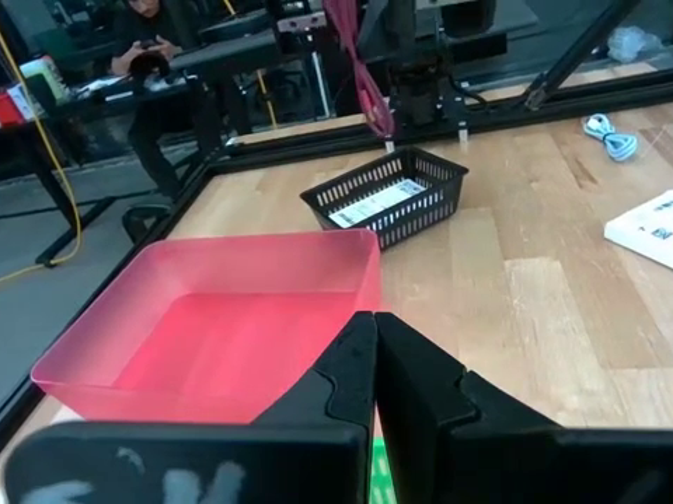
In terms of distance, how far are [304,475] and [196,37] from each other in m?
1.186

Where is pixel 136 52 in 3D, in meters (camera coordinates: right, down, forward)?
(-0.931, -0.930, 2.085)

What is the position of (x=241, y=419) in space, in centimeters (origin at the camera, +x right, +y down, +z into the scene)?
(-6.2, 10.9, 29.1)

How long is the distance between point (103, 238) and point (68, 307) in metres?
0.653

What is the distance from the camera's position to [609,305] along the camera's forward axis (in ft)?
1.177

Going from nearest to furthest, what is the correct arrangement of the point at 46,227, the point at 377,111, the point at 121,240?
1. the point at 377,111
2. the point at 121,240
3. the point at 46,227

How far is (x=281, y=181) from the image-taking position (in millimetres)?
700

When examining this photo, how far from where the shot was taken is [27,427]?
0.389 metres

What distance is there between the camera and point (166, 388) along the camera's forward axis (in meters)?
0.388

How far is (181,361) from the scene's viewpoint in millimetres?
413

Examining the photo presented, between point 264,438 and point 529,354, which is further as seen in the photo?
point 529,354

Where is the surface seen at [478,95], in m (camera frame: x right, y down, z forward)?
(0.218, -0.240, 0.703)

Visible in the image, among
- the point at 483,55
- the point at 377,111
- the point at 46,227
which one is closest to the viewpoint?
the point at 377,111

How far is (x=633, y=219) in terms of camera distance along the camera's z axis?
1.357 ft

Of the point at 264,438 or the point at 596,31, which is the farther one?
the point at 596,31

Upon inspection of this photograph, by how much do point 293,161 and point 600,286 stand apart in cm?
49.9

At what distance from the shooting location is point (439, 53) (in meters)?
0.623

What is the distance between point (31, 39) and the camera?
3.184 meters

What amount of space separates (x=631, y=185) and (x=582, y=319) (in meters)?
0.215

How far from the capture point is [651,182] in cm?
47.6

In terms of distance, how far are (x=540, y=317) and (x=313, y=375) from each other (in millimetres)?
338

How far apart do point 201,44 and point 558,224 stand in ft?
3.066

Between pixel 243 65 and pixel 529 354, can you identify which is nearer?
pixel 529 354
